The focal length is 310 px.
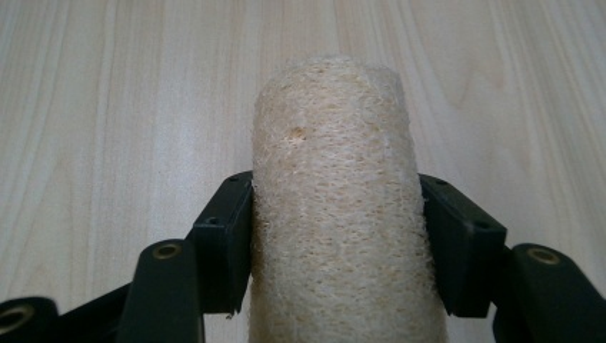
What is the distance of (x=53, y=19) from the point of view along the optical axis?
148 millimetres

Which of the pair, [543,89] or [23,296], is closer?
[23,296]

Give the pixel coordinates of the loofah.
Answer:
(336, 207)

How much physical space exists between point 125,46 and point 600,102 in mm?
215

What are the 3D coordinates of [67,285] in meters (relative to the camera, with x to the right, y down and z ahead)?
(-0.085, 0.041, 0.111)

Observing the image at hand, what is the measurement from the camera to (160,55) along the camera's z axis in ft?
0.466

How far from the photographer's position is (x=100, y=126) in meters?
0.131

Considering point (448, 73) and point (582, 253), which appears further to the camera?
point (448, 73)

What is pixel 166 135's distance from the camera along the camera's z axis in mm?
130

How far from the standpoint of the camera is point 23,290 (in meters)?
0.111

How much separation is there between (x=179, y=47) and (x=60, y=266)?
0.335ft

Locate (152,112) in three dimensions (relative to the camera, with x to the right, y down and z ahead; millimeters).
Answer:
(-65, -25, 133)

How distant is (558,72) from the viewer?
140mm

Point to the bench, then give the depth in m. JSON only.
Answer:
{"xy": [107, 107], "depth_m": 0.133}

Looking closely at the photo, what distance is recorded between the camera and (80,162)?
0.126m

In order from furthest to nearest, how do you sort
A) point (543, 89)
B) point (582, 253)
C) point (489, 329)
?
point (543, 89) → point (582, 253) → point (489, 329)

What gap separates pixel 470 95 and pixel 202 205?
123 mm

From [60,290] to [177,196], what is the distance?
5.2 cm

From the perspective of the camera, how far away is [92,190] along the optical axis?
12.2cm
